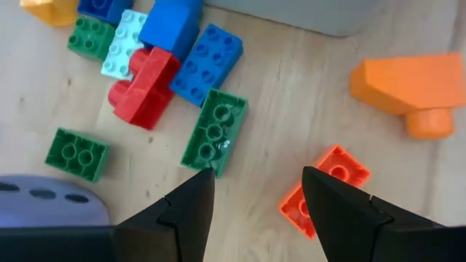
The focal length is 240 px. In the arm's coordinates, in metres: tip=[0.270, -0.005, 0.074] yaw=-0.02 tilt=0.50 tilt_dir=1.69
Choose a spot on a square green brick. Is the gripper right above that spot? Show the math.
Square green brick: at (76, 153)
Where the gripper would land: (255, 171)
Gap right in the picture ≈ -0.143 m
Gap up in the picture ≈ 0.014 m
Picture right, in the arm's axes = (cos(yaw), sin(yaw)) = (cos(-0.02), sin(-0.02)) = (1.000, -0.020)
Picture up, in the arm's axes = (-sin(yaw), cos(yaw)) = (0.020, 1.000)
Move = gap right · picture right + gap up · picture up = -0.143 · (1.000, -0.020) + 0.014 · (0.020, 1.000) = (-0.143, 0.017) m
Target = tip + move = (0.270, -0.005) + (-0.143, 0.017) = (0.127, 0.012) m
Length of the move = √((-0.143)² + 0.017²) = 0.144 m
Lined up (within 0.02 m)? 0.144 ≥ 0.02, so no
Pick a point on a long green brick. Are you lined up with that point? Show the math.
Long green brick: at (215, 131)
Where the gripper would land: (255, 171)
Gap right in the picture ≈ -0.030 m
Gap up in the picture ≈ 0.030 m
Picture right, in the arm's axes = (cos(yaw), sin(yaw)) = (cos(-0.02), sin(-0.02)) = (1.000, -0.020)
Picture up, in the arm's axes = (-sin(yaw), cos(yaw)) = (0.020, 1.000)
Move = gap right · picture right + gap up · picture up = -0.030 · (1.000, -0.020) + 0.030 · (0.020, 1.000) = (-0.029, 0.031) m
Target = tip + move = (0.270, -0.005) + (-0.029, 0.031) = (0.241, 0.026) m
Length of the move = √((-0.029)² + 0.031²) = 0.042 m
Lined up (within 0.02 m)? 0.042 ≥ 0.02, so no
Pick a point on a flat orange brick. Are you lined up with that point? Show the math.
Flat orange brick: at (351, 169)
Where the gripper would land: (255, 171)
Gap right in the picture ≈ 0.067 m
Gap up in the picture ≈ 0.001 m
Picture right, in the arm's axes = (cos(yaw), sin(yaw)) = (cos(-0.02), sin(-0.02)) = (1.000, -0.020)
Picture up, in the arm's axes = (-sin(yaw), cos(yaw)) = (0.020, 1.000)
Move = gap right · picture right + gap up · picture up = 0.067 · (1.000, -0.020) + 0.001 · (0.020, 1.000) = (0.067, 0.000) m
Target = tip + move = (0.270, -0.005) + (0.067, 0.000) = (0.337, -0.005) m
Length of the move = √(0.067² + 0.000²) = 0.067 m
Lined up (within 0.02 m)? 0.067 ≥ 0.02, so no
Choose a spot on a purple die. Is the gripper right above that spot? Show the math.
Purple die: at (44, 198)
Where the gripper would land: (255, 171)
Gap right in the picture ≈ -0.147 m
Gap up in the picture ≈ -0.019 m
Picture right, in the arm's axes = (cos(yaw), sin(yaw)) = (cos(-0.02), sin(-0.02)) = (1.000, -0.020)
Picture up, in the arm's axes = (-sin(yaw), cos(yaw)) = (0.020, 1.000)
Move = gap right · picture right + gap up · picture up = -0.147 · (1.000, -0.020) + (-0.019) · (0.020, 1.000) = (-0.147, -0.016) m
Target = tip + move = (0.270, -0.005) + (-0.147, -0.016) = (0.123, -0.021) m
Length of the move = √((-0.147)² + (-0.016)²) = 0.148 m
Lined up (within 0.02 m)? 0.148 ≥ 0.02, so no
